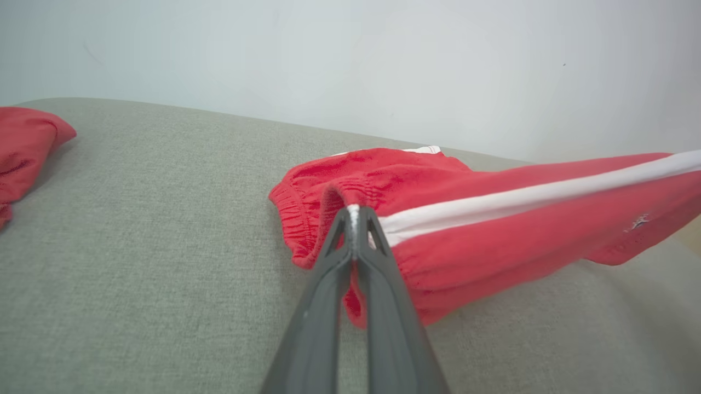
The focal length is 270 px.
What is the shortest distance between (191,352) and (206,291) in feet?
0.12

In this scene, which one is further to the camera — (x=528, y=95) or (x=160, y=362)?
(x=528, y=95)

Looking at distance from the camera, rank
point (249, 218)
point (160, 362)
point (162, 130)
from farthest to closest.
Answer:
1. point (162, 130)
2. point (249, 218)
3. point (160, 362)

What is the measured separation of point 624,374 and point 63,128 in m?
0.54

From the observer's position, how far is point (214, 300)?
0.552 feet

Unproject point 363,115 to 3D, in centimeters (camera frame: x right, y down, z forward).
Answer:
(2.7, -22.2, 61.8)

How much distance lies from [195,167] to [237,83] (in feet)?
1.18

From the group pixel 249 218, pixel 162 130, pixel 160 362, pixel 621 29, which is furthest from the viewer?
pixel 621 29

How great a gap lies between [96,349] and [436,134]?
703 millimetres

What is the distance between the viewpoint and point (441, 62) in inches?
22.79

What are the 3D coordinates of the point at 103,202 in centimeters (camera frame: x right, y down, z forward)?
(-19.7, -0.6, 20.2)

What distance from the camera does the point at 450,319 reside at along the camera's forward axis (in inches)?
7.96

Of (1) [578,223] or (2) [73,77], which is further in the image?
(2) [73,77]

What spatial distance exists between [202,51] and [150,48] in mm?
94

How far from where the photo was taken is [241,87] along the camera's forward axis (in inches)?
21.26

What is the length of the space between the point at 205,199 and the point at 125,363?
13.2cm

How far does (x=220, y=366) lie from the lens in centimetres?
14.5

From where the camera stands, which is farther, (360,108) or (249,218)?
(360,108)

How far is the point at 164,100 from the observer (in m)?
0.52

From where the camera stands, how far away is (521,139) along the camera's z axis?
0.73m

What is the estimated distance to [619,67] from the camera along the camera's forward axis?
64.8 cm

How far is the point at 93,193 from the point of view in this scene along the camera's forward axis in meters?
0.21

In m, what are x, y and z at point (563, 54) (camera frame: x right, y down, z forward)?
(0.508, -0.377, 0.611)
